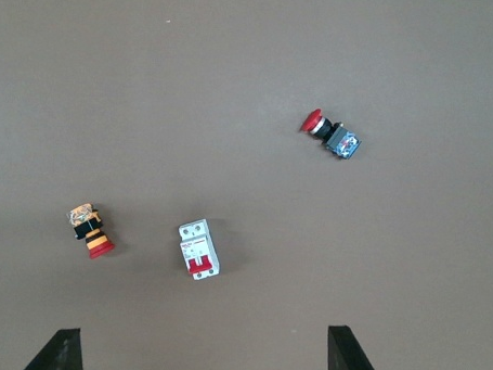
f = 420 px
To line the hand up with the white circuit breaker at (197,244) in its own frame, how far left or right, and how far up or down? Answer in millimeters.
To center the white circuit breaker at (197,244) on the tool axis, the gripper moves 31 millimeters left and 70 millimeters down.

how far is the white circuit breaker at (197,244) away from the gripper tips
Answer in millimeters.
The white circuit breaker at (197,244) is 401 millimeters away.

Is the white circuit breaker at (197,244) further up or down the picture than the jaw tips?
In the picture, the white circuit breaker at (197,244) appears further up.

